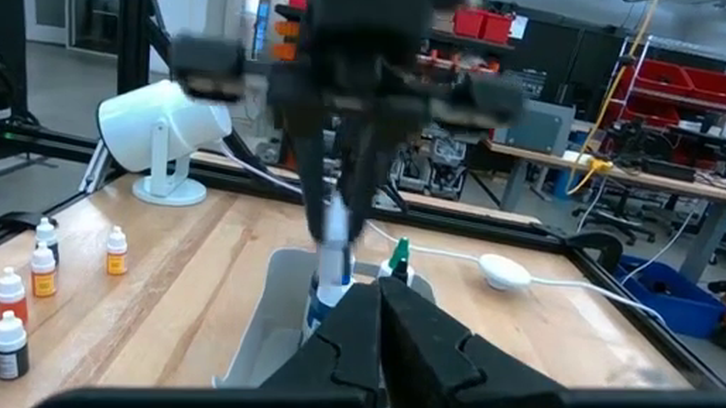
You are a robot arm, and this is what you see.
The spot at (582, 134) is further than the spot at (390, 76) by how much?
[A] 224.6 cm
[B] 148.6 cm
[A] 224.6 cm
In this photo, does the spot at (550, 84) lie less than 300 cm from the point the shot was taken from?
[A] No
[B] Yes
[A] No
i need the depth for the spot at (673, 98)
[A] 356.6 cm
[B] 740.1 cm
[A] 356.6 cm
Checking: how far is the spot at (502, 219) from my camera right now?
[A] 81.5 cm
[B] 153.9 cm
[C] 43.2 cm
[A] 81.5 cm
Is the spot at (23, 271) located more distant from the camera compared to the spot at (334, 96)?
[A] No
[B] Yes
[B] Yes
